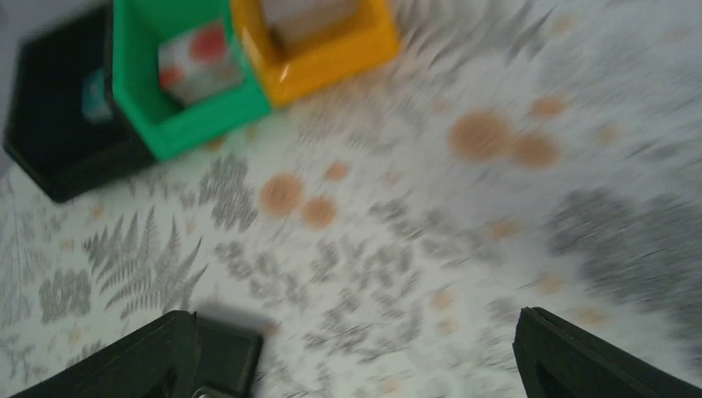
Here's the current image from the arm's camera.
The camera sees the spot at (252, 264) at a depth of 0.298 m.
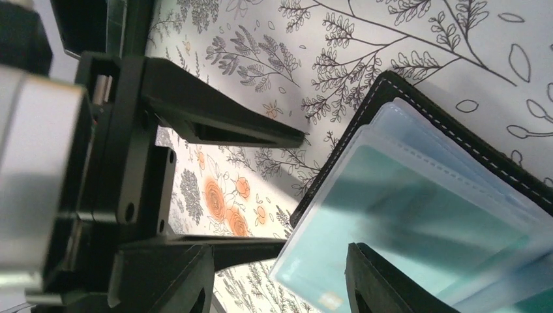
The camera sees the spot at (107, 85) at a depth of 0.120 m.
